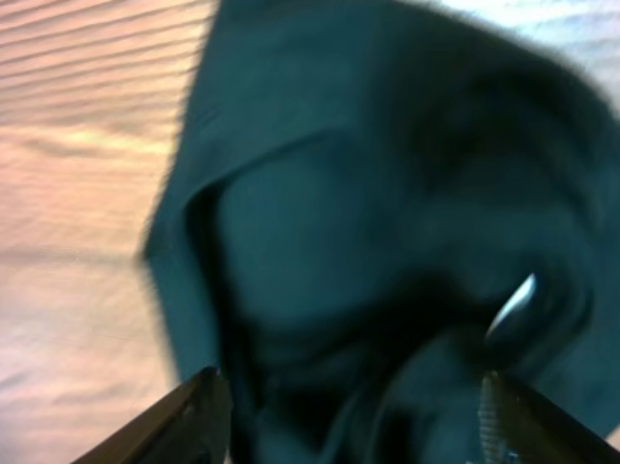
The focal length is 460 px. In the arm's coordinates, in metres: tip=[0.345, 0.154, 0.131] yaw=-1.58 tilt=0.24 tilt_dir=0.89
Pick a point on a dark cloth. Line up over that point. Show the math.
Dark cloth: at (409, 168)
Going straight down, the gripper lands at: (407, 221)
Offset right in the image ≈ 0.000 m
Offset up in the image ≈ 0.025 m
Image right, in the arm's axes = (cos(yaw), sin(yaw)) = (cos(-1.58), sin(-1.58)) = (-0.009, -1.000)
Image up, in the arm's axes = (-sin(yaw), cos(yaw)) = (1.000, -0.009)
Move = offset right × image right + offset up × image up = 0.000 × (-0.009, -1.000) + 0.025 × (1.000, -0.009) = (0.025, 0.000) m
Goal = tip + move = (0.345, 0.154) + (0.025, 0.000) = (0.370, 0.154) m
Length of the move = √(0.025² + 0.000²) = 0.025 m
Lined up before the move (within 0.02 m)? 0.025 ≥ 0.02, so no
